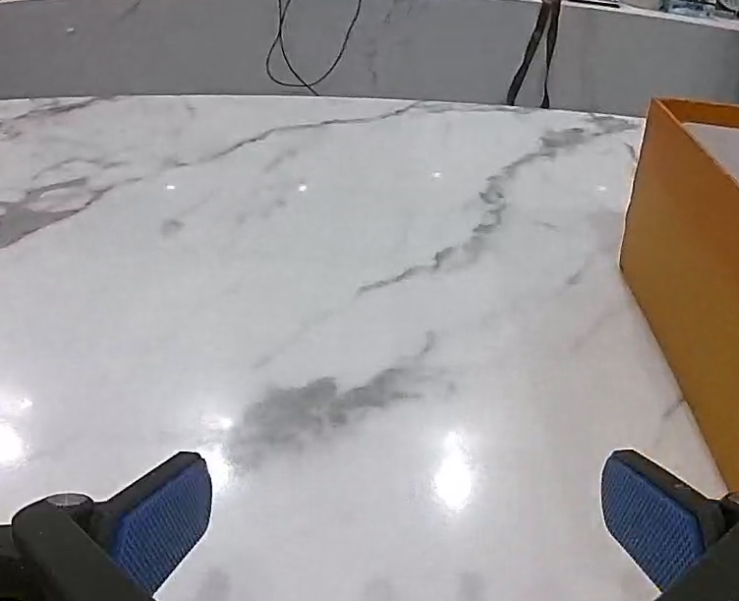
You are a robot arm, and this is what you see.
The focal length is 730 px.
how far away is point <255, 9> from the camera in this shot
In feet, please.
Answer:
6 feet.
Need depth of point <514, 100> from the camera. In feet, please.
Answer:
6 feet.
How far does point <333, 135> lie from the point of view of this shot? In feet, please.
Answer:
2 feet.
